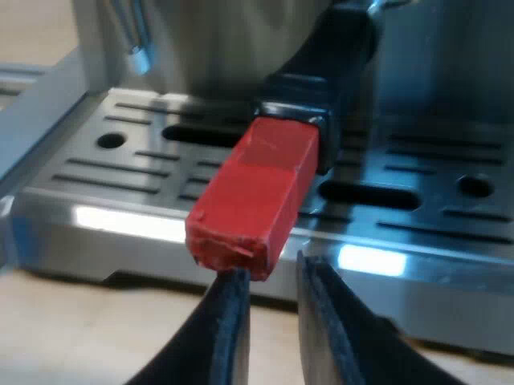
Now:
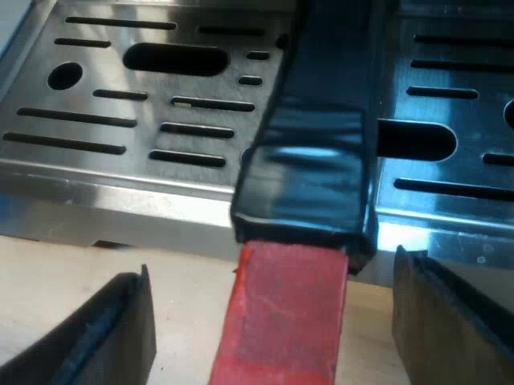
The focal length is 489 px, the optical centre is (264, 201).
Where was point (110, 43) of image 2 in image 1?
[151, 122]
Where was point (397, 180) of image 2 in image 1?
[377, 222]
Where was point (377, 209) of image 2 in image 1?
[362, 241]
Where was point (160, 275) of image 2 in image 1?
[164, 311]
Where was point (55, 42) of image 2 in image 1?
[105, 118]
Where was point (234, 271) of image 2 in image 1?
hidden
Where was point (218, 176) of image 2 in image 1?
hidden
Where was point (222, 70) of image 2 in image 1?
hidden
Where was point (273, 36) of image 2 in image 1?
hidden
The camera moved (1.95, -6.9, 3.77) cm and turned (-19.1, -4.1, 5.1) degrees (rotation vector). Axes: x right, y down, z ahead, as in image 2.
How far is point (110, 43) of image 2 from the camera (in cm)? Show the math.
Match in image 1: (151, 122)
Lens distortion: small
Without the rotation = (151, 122) rotated by (19.1, 4.1, -5.1) degrees = (162, -49)
Parallax in y = -49 - 43 = -92 px
Pixels from centre = -49 - 201 = -250 px
Depth = (focal length · move down - pixels from centre · move ahead) / parallax = (489 · (-6.9) - (-250) · 3.77) / (-92) = (-3374.1 - (-942.5)) / (-92) = -2431.6 / (-92) = 26.4 cm
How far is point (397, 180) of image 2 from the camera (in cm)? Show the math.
Match in image 1: (377, 222)
Lens distortion: small
Without the rotation = (377, 222) rotated by (19.1, 4.1, -5.1) degrees = (415, 41)
Parallax in y = 41 - 180 = -139 px
Pixels from centre = 41 - 201 = -160 px
Depth = (focal length · move down - pixels from centre · move ahead) / parallax = (489 · (-6.9) - (-160) · 3.77) / (-139) = (-3374.1 - (-603.2)) / (-139) = -2770.9 / (-139) = 19.9 cm
